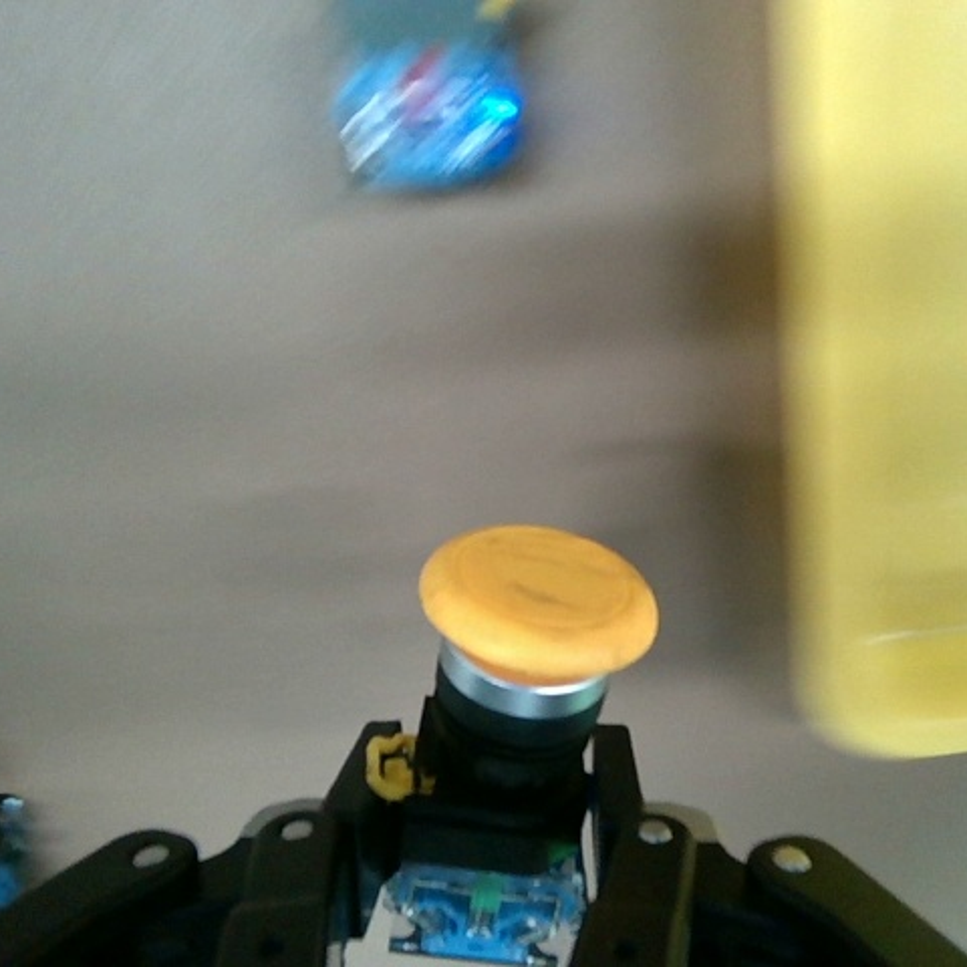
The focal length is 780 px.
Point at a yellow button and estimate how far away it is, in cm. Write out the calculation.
Pixel: (536, 603)
Edges: (424, 605), (655, 605)
Size in the image = 655 - 424 = 231 px
Real size ≈ 3.9 cm
Distance = focal length · real size / size in the image = 780 · 3.9 / 231 = 13.2 cm
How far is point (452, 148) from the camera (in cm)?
16.4
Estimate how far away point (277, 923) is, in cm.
9.1
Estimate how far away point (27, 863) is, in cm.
28.2
